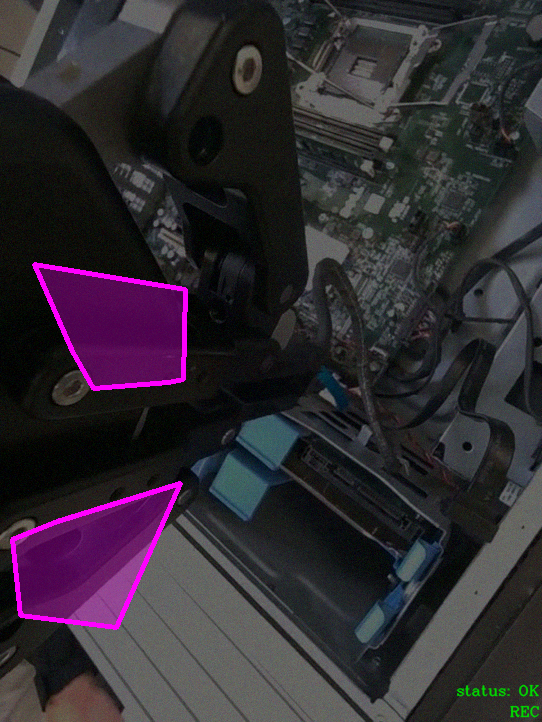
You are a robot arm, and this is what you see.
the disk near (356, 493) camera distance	19.4 centimetres
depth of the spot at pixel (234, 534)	22.5 centimetres
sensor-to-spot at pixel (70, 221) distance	6.2 centimetres
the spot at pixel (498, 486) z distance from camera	12.8 centimetres
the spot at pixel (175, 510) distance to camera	11.5 centimetres
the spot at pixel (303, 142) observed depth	35.9 centimetres
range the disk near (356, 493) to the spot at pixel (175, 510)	10.2 centimetres
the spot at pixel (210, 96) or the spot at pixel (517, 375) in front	the spot at pixel (210, 96)
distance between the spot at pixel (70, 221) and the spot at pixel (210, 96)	2.7 centimetres
